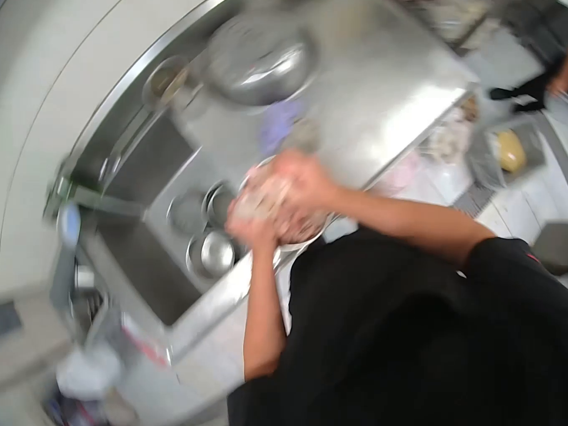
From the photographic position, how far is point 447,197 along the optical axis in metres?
1.41

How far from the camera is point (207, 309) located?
27.91 inches

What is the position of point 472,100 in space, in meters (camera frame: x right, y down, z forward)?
(1.172, -0.744, 1.189)

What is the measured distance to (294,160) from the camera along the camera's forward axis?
0.40 m

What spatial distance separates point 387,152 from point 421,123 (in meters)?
0.24

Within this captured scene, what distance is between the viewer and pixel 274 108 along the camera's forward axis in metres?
0.63

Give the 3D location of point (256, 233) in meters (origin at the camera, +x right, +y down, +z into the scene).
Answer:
(-0.049, 0.036, 0.454)

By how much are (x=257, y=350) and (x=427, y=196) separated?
1429 mm

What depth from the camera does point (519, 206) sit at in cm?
126.4

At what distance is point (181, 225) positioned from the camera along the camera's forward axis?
990 mm

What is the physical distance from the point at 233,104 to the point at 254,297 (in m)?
0.51

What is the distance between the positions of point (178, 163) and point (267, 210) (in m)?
0.85

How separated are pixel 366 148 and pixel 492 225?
1.47m

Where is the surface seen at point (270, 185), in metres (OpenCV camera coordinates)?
(-0.022, -0.043, 0.399)

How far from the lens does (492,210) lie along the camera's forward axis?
4.385 ft

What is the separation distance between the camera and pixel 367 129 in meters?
0.66

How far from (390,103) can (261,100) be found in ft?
1.32

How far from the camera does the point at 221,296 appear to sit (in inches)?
28.29
